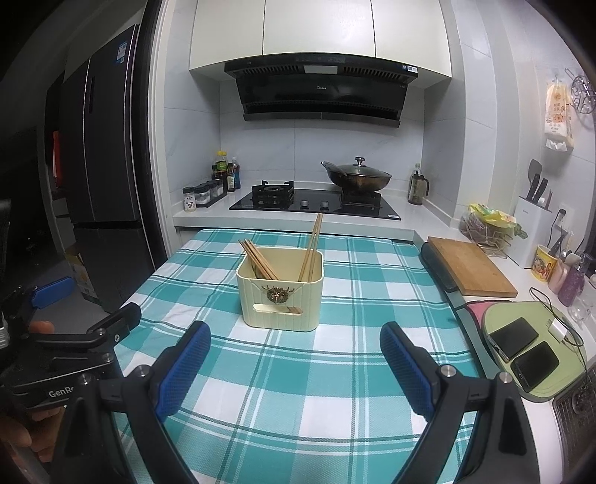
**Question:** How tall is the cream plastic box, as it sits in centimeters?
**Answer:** 12.0 cm

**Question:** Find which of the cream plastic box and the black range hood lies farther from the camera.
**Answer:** the black range hood

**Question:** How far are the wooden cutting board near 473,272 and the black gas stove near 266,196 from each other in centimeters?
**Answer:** 91.9 cm

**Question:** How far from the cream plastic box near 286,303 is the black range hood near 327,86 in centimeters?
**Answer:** 108.2 cm

